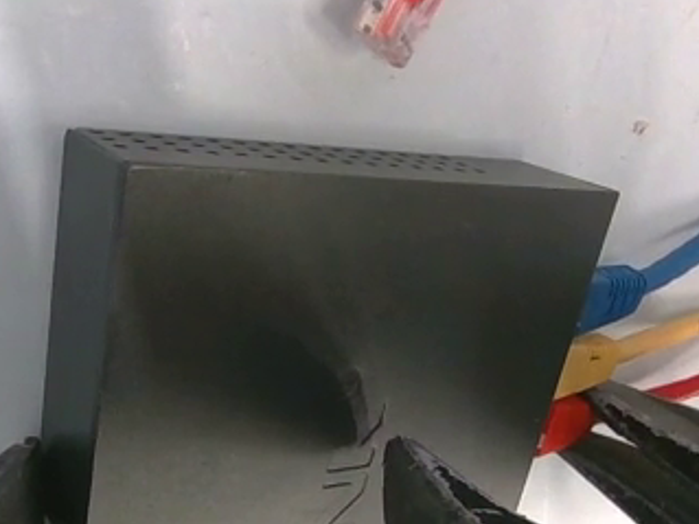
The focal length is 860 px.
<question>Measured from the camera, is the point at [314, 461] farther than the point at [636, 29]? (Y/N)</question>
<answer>N</answer>
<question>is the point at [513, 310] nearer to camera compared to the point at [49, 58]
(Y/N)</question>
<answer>N</answer>
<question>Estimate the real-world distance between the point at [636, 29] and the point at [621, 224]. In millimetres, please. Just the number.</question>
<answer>45</answer>
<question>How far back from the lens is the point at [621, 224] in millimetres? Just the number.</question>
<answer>216</answer>
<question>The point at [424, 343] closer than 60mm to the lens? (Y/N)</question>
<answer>N</answer>
